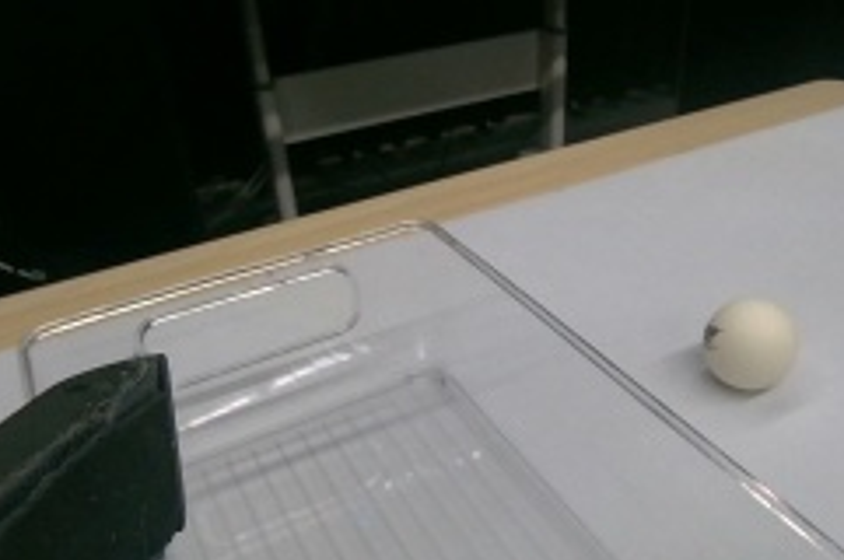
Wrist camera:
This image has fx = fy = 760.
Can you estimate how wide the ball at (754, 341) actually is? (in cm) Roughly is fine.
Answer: 4 cm.
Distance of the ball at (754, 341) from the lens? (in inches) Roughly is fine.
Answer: 13 in.
